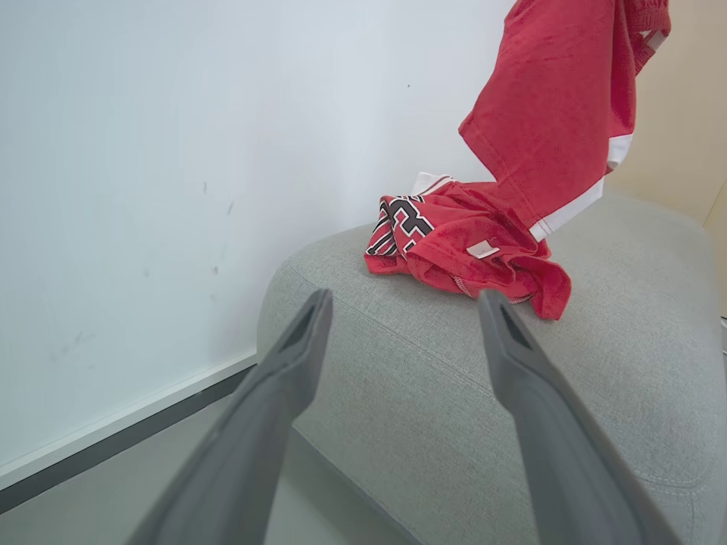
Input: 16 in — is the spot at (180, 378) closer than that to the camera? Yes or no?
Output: no
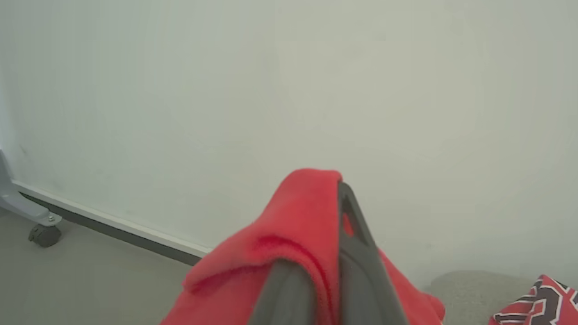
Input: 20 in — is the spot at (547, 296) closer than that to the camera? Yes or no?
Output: yes
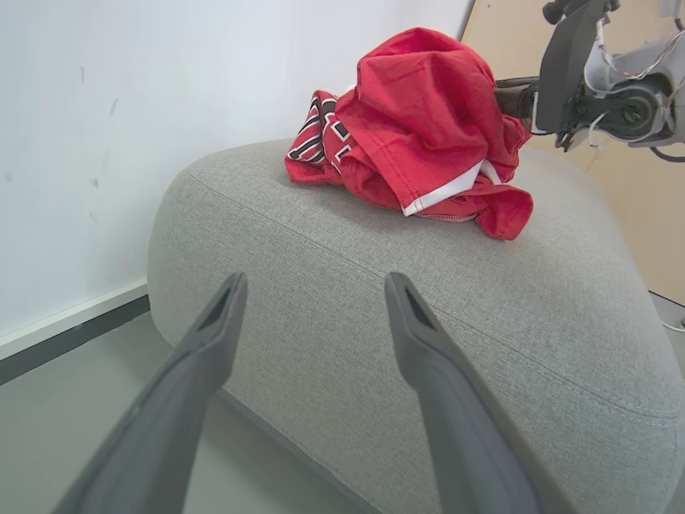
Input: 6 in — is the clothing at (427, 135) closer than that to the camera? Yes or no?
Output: no
